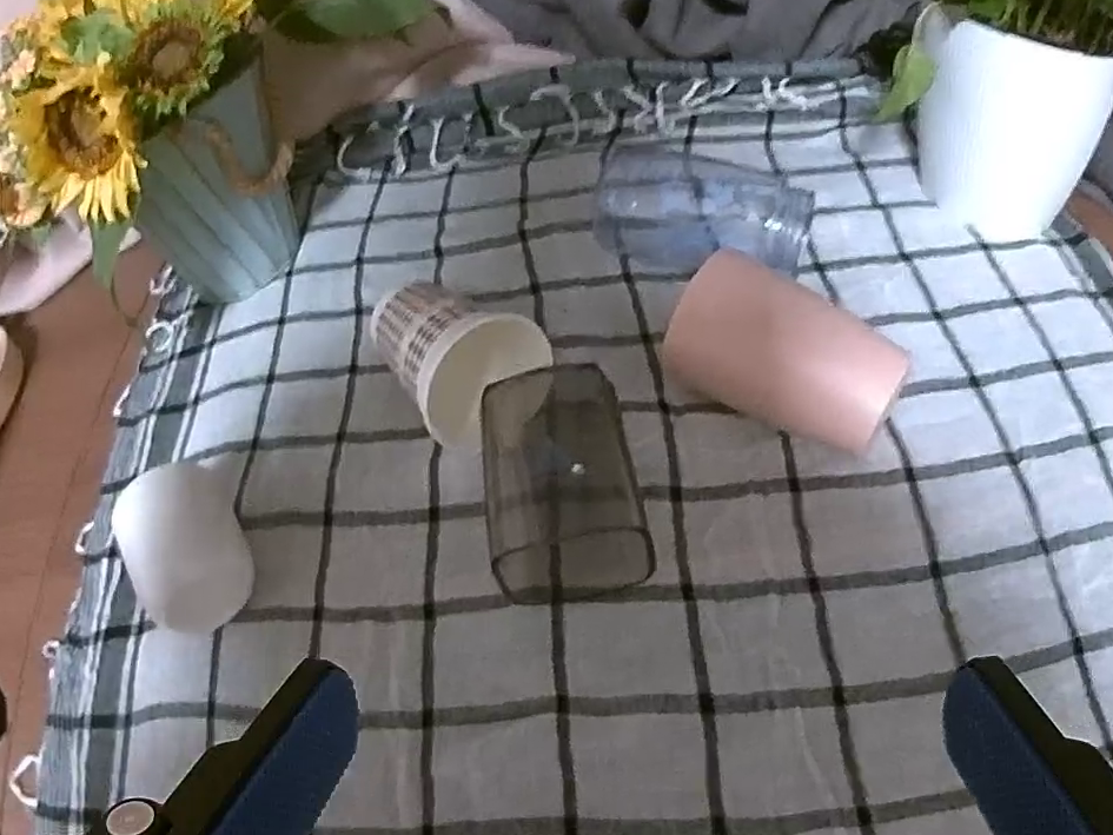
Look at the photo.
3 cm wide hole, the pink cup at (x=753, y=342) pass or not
nope

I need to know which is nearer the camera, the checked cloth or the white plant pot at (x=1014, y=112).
the checked cloth

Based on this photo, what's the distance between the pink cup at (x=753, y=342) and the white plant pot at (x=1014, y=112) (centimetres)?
23.5 cm

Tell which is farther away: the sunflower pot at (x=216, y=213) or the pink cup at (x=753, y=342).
the sunflower pot

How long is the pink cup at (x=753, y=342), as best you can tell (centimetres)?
10.8 cm

